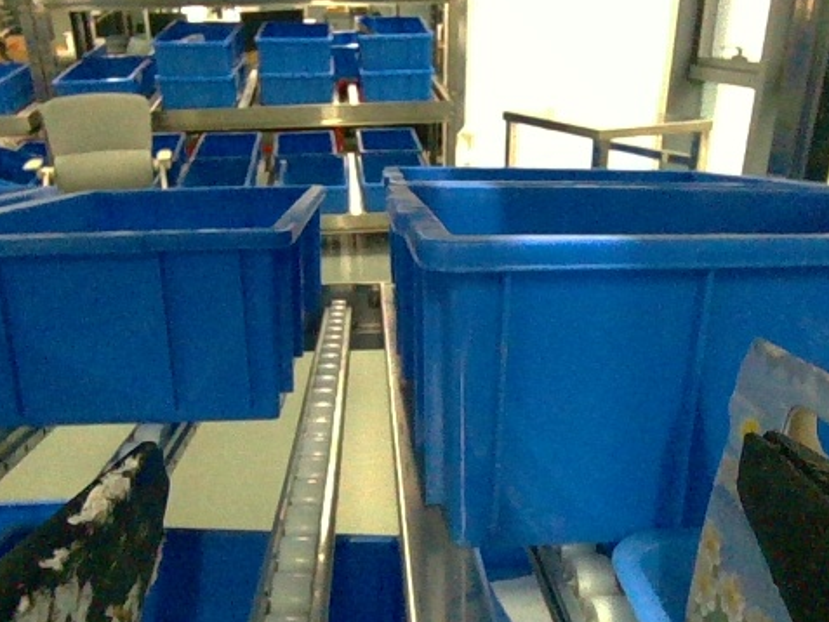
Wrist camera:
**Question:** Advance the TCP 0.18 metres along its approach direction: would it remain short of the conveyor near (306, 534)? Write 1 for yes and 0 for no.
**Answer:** 1

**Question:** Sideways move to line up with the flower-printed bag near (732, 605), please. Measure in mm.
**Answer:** 129 millimetres right.

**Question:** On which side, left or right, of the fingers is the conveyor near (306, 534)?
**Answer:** Left.

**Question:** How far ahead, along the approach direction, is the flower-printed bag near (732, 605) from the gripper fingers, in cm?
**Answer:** About 10.7 centimetres.

